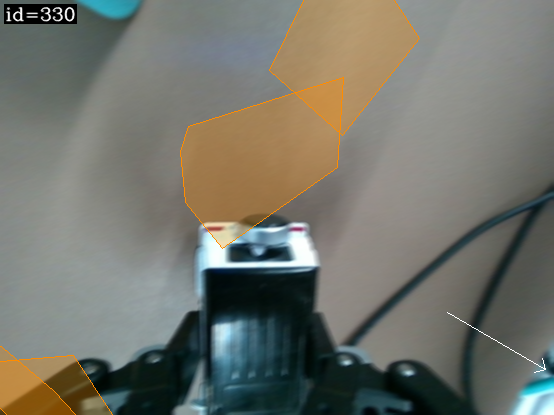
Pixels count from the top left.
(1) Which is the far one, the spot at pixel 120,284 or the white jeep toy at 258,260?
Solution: The spot at pixel 120,284
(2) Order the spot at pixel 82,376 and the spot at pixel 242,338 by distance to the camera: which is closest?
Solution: The spot at pixel 82,376
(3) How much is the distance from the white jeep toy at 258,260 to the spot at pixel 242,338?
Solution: 3.0 centimetres
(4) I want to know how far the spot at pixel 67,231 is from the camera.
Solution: 17.9 centimetres
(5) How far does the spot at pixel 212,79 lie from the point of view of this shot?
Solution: 17.9 centimetres
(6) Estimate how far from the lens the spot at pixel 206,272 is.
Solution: 12.0 centimetres
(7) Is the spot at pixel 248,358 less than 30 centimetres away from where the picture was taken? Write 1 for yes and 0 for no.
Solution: 1
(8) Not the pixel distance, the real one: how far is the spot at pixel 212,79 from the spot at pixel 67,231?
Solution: 11.3 centimetres
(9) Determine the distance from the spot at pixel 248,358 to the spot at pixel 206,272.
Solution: 3.8 centimetres
